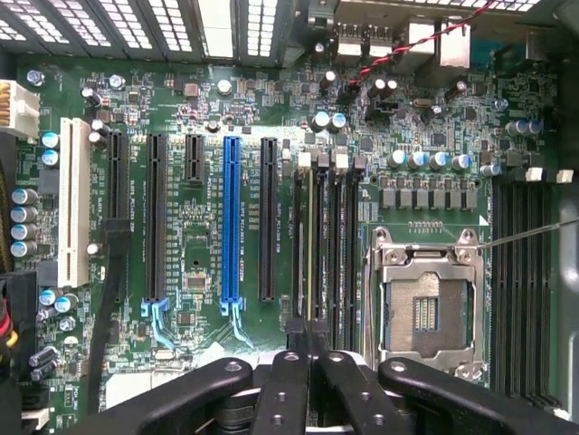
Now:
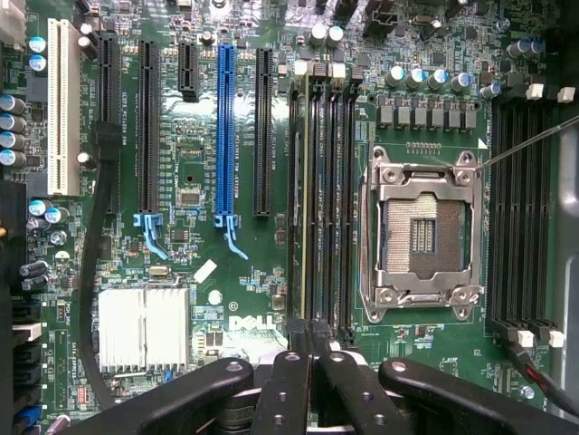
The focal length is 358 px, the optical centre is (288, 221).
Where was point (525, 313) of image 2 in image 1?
[528, 389]
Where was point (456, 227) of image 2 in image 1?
[458, 304]
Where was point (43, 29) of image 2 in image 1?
[56, 122]
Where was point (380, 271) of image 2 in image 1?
[383, 351]
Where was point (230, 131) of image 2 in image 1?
[235, 218]
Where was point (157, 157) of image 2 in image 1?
[164, 242]
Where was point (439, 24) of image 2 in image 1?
[439, 109]
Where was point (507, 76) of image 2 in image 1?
[506, 155]
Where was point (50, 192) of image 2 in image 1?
[60, 283]
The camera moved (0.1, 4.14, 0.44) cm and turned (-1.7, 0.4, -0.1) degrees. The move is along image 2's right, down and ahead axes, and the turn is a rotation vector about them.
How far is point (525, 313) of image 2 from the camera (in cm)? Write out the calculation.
Same point in image 1: (528, 389)
Lens distortion: small
Without the rotation = (528, 389) rotated by (1.7, -0.4, 0.1) degrees = (521, 376)
Parallax in y = 376 − 313 = 63 px
Pixels from centre = 376 − 221 = 155 px
Depth = (focal length × move down − pixels from centre × move ahead) / parallax = (358 × 4.14 − 155 × 0.44) / 63 = (1482.12 − 68.2) / 63 = 1413.92 / 63 = 22.4 cm
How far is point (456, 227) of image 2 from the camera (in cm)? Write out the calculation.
Same point in image 1: (458, 304)
Lens distortion: small
Without the rotation = (458, 304) rotated by (1.7, -0.4, 0.1) degrees = (454, 293)
Parallax in y = 293 − 227 = 66 px
Pixels from centre = 293 − 221 = 72 px
Depth = (focal length × move down − pixels from centre × move ahead) / parallax = (358 × 4.14 − 72 × 0.44) / 66 = (1482.12 − 31.68) / 66 = 1450.44 / 66 = 22.0 cm
